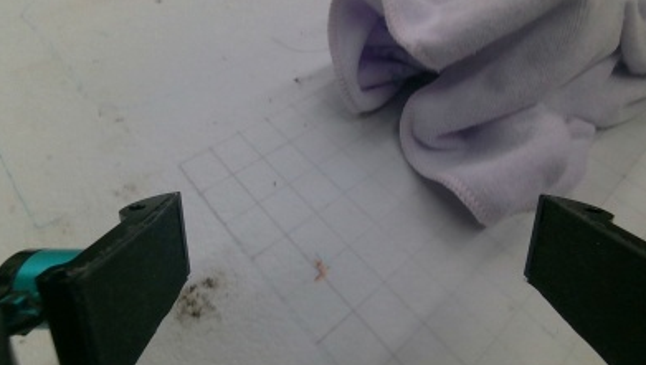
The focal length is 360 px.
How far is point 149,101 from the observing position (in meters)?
0.225

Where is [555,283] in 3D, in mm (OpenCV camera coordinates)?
(57, 25, 87)

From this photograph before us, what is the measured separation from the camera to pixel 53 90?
0.743 feet

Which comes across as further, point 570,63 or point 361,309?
point 570,63

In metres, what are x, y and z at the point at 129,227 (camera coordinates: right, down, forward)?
(-0.041, 0.009, 0.075)

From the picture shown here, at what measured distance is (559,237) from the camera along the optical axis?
3.37 inches

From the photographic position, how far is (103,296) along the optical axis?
0.060 metres

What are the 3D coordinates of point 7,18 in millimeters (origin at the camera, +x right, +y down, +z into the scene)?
(-239, -124, 271)

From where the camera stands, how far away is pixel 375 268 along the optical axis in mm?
166

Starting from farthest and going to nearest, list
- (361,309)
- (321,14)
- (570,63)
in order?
(321,14) > (570,63) > (361,309)

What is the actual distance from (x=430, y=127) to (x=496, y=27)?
0.057m

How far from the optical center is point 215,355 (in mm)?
140

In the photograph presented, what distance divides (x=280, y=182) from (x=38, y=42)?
8.53 inches

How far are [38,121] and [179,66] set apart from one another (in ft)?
0.294

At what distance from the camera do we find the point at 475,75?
183 mm

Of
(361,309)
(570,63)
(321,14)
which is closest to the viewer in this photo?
(361,309)

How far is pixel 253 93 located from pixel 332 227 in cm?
11.0

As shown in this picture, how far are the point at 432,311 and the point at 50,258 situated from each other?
0.456 ft

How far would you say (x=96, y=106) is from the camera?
219 mm

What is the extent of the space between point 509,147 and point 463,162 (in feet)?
0.079

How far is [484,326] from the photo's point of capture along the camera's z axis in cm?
15.3

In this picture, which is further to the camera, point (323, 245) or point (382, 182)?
point (382, 182)

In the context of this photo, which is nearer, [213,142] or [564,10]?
[564,10]
